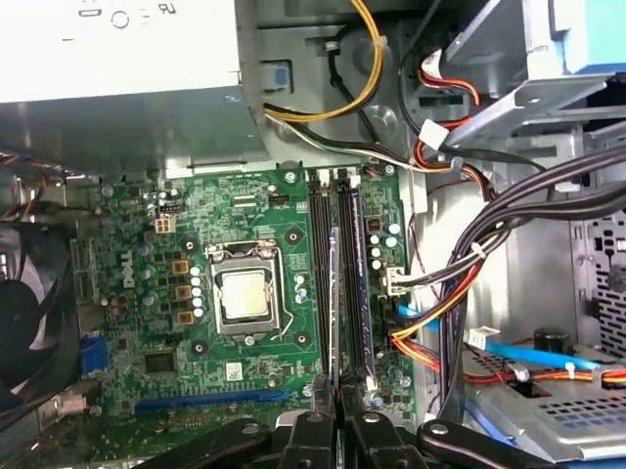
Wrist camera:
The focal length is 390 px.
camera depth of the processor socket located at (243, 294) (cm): 28
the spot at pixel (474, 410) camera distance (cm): 23
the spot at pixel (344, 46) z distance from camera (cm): 29
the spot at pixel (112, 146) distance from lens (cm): 21
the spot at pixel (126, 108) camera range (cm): 15
